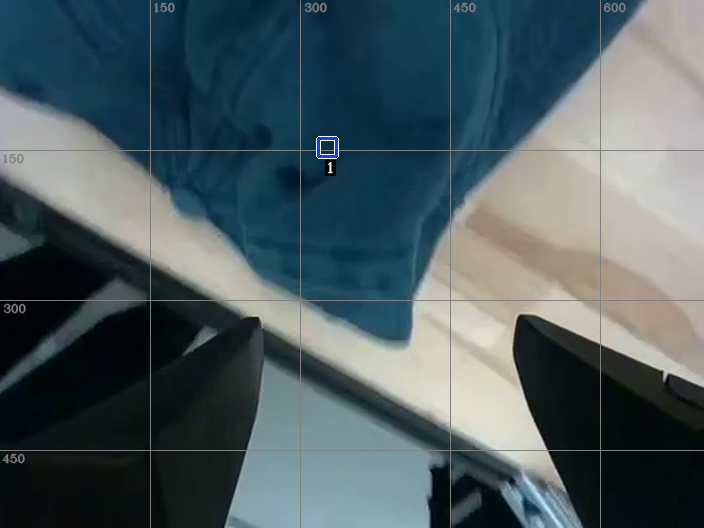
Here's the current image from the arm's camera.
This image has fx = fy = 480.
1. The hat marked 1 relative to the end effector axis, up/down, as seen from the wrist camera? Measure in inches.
In the wrist camera image, the vertical offset of the hat marked 1 from the gripper's pointing line is 1.5 in up.
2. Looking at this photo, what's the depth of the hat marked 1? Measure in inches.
The hat marked 1 has a depth from the camera of 5.9 in.
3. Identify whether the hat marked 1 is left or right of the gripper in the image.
Relative to the end effector, the hat marked 1 falls on the left.
